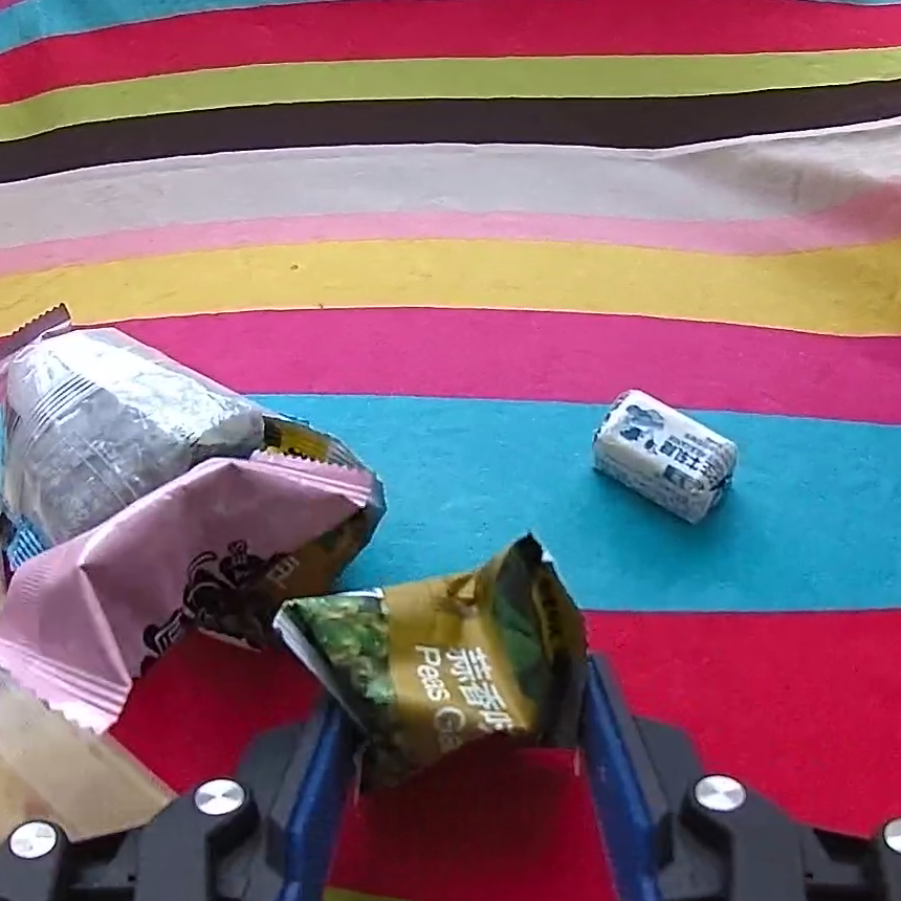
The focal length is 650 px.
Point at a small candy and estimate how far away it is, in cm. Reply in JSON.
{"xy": [645, 447], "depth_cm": 15.5}
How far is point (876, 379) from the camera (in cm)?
18.6
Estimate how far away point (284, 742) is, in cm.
9.3
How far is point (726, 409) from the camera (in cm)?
18.2
